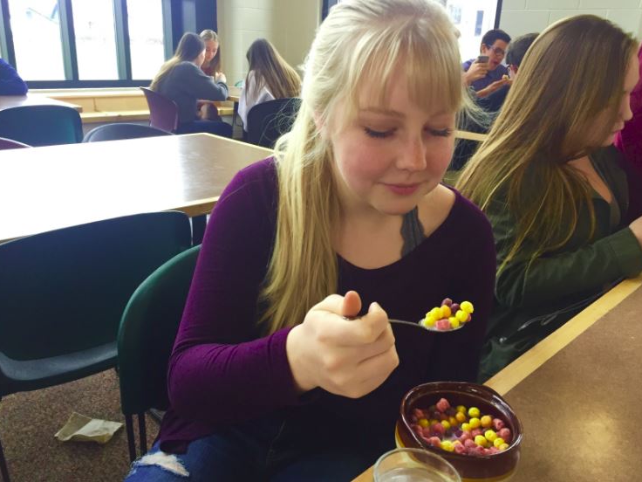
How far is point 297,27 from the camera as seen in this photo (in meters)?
6.40

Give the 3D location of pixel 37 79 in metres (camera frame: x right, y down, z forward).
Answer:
(-2.76, -1.58, 5.20)

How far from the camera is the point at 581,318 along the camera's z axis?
3.31ft

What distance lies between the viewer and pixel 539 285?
3.93 ft

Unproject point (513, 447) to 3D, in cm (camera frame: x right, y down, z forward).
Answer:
(21, 22, 57)

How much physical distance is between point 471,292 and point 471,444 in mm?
436

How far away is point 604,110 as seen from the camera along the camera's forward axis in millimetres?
1259

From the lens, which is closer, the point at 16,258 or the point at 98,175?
the point at 16,258

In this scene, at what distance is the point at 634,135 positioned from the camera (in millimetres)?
1645

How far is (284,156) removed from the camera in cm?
96

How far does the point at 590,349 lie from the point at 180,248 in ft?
3.33

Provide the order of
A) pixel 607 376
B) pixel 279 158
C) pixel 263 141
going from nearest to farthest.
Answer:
1. pixel 607 376
2. pixel 279 158
3. pixel 263 141

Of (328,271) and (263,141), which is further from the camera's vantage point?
(263,141)

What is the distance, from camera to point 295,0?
629cm

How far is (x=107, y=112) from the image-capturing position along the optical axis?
5390mm

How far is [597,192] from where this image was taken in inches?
53.1

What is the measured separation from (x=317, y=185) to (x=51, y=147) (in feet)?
6.09

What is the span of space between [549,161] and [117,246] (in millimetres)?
1071

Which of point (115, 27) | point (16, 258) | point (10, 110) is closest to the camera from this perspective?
point (16, 258)

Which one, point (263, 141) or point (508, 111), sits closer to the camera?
point (508, 111)

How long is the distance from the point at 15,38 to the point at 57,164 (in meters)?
3.77

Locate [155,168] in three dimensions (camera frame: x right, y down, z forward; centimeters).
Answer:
(-63, -27, 203)

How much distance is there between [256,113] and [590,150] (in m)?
2.81
